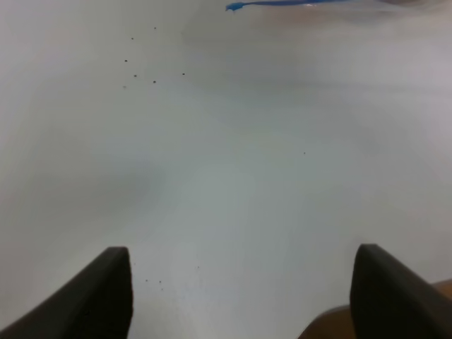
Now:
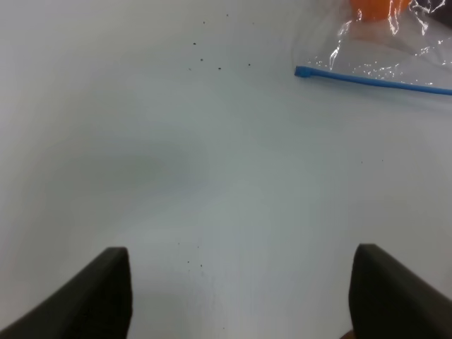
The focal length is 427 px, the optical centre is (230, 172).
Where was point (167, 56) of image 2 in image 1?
[100, 76]
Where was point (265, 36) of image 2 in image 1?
[196, 43]
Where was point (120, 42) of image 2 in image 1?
[49, 68]
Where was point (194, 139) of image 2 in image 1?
[138, 155]
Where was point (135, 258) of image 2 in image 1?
hidden
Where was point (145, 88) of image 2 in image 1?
[81, 111]
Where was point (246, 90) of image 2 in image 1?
[185, 99]
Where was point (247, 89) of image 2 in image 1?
[185, 97]
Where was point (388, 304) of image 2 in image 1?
on the gripper
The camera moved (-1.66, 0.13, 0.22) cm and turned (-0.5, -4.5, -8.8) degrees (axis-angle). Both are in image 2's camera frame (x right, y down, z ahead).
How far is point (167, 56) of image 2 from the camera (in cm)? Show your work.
Match in image 1: (100, 76)
Lens distortion: small
With the camera's turn undone = (100, 76) rotated by (0.5, 4.5, 8.8) degrees = (152, 58)
Shift in x = 152 − 167 = -15 px
Pixels from centre = 152 − 230 = -78 px
Depth = (focal length × move right − pixels from centre × move ahead) / shift = (427 × (-1.66) − (-78) × 0.22) / (-15) = (-708.82 − (-17.16)) / (-15) = -691.66 / (-15) = 46.1 cm
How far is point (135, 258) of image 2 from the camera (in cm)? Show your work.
Match in image 1: hidden, so can't triangulate
Depth by eye ≈ 33.5 cm
